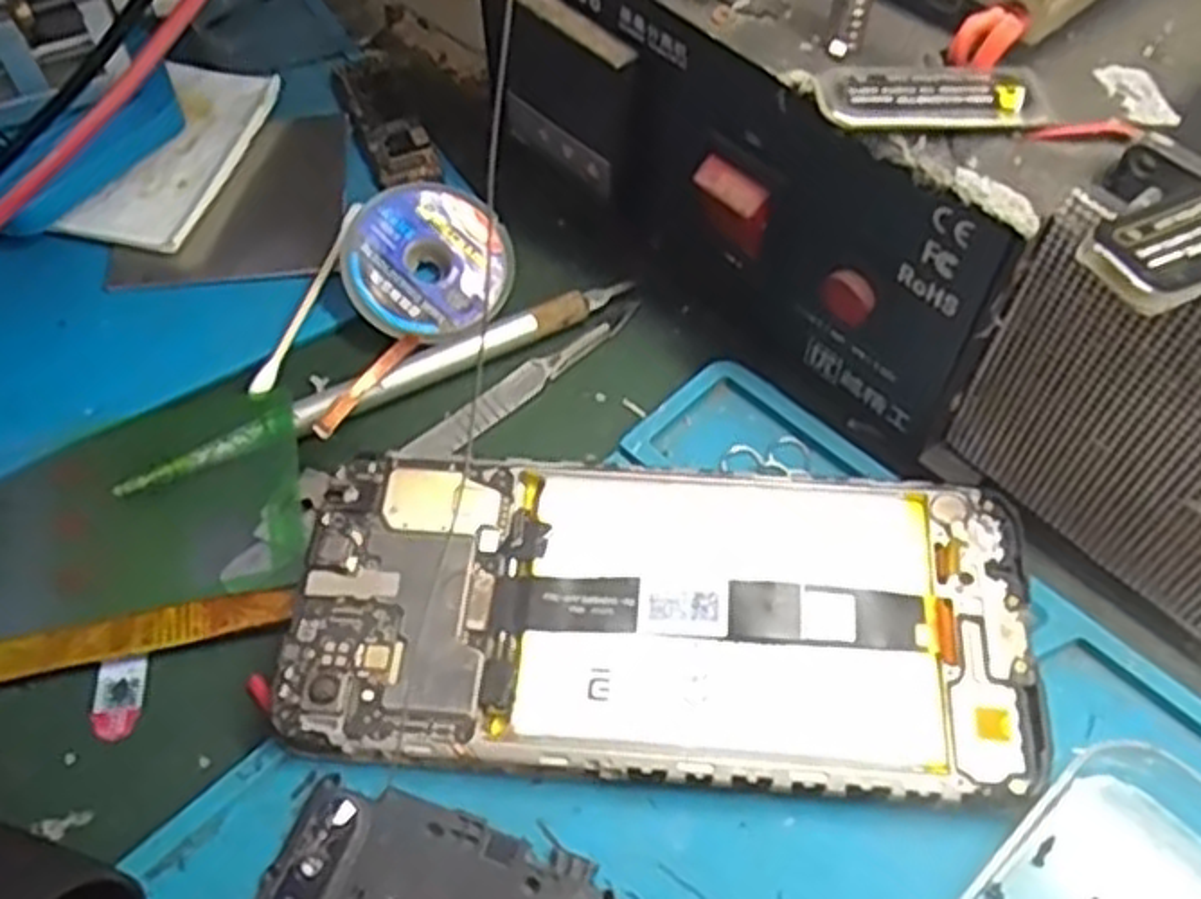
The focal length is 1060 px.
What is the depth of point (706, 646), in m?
0.229
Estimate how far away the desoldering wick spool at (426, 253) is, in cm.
29.3
